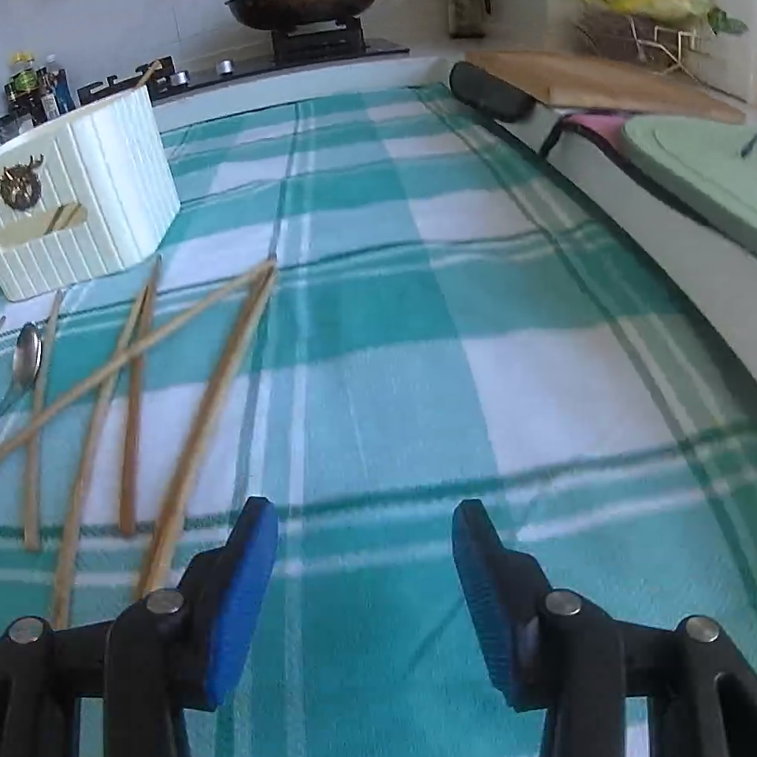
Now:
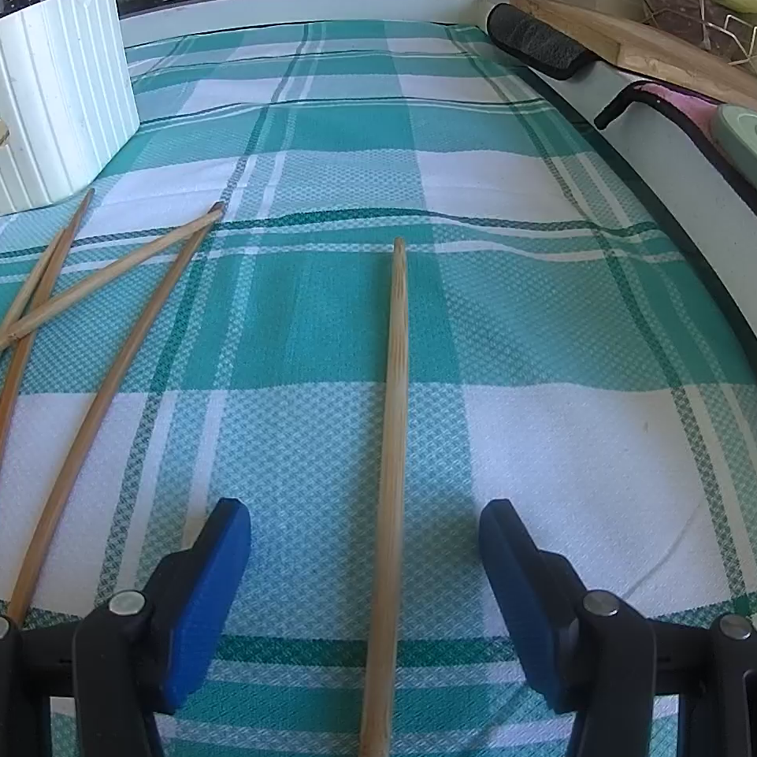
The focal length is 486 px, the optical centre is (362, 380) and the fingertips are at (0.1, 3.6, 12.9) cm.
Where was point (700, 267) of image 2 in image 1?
[628, 243]
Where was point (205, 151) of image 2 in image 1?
[244, 220]
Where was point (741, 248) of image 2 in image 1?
[649, 221]
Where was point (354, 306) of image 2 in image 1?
[382, 308]
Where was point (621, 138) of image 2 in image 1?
[561, 161]
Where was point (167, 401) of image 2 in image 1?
[265, 380]
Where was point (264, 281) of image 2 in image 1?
[316, 301]
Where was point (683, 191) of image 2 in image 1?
[606, 193]
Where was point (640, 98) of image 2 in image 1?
[567, 128]
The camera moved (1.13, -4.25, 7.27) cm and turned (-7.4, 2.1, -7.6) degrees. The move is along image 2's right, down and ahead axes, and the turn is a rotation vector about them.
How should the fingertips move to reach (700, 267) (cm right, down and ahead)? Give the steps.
Match in image 1: (628, 243)
Lens distortion: too large to triangulate
Depth by eye ≈ 17.9 cm
Right of the camera ≈ 15.5 cm
Down from the camera ≈ -5.2 cm
From the fingertips = (right, down, depth) - fingertips = (15.5, -5.2, 17.9) - (0.1, 3.6, 12.9) = (15.4, -8.8, 5.0) cm
Between the fingers? no
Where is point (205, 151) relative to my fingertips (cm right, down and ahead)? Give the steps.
Match in image 1: (244, 220)
Lens distortion: too large to triangulate
Depth by eye ≈ 26.2 cm
Right of the camera ≈ -9.5 cm
Down from the camera ≈ -14.0 cm
From the fingertips = (right, down, depth) - fingertips = (-9.5, -14.0, 26.2) - (0.1, 3.6, 12.9) = (-9.6, -17.6, 13.3) cm
Between the fingers? no
